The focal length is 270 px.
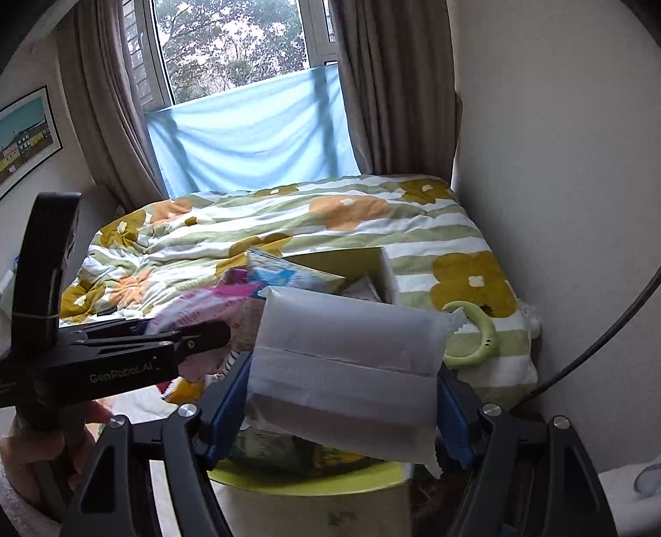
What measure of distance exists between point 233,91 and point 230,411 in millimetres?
1501

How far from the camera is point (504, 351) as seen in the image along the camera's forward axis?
0.475m

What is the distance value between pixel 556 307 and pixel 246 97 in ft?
5.114

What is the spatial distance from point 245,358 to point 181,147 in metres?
1.621

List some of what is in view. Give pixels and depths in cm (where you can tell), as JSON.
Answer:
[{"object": "pink bag", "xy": [198, 308]}, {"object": "white translucent packet", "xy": [350, 360], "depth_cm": 9.1}, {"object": "green ring toy", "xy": [475, 339]}]

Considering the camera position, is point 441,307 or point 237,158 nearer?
point 441,307

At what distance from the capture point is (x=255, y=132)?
1.260m

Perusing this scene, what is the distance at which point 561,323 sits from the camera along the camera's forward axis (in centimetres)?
47.7

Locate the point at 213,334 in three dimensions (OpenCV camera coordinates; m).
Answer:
(-0.078, 0.043, 0.161)

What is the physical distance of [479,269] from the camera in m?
0.655

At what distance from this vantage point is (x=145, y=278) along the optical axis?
36.03 inches

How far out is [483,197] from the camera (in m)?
0.922

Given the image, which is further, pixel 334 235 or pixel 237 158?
pixel 237 158

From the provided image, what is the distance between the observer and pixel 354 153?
1.254 meters

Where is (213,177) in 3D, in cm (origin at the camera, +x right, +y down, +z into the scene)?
(-69.1, -54.8, 140.4)

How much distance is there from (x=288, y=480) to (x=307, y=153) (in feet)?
4.686

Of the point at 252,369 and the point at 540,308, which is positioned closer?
the point at 252,369

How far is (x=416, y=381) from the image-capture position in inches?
3.47
